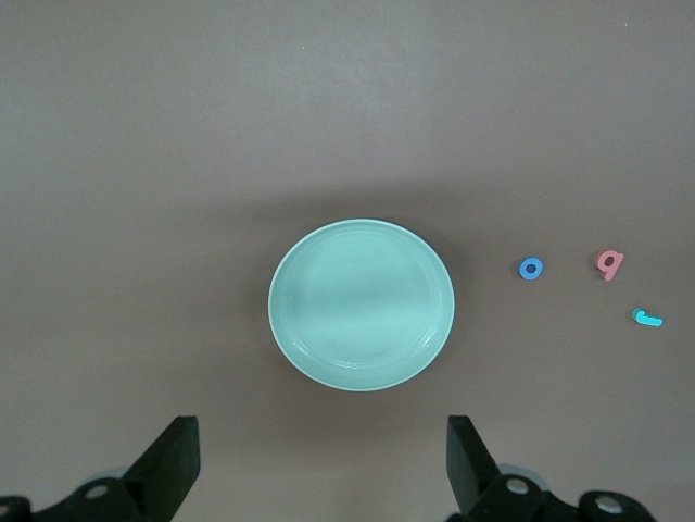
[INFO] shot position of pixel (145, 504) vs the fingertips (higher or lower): lower
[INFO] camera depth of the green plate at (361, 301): 18.4 inches
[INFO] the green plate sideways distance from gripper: right 0.8 inches
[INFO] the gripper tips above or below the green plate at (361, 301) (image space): below
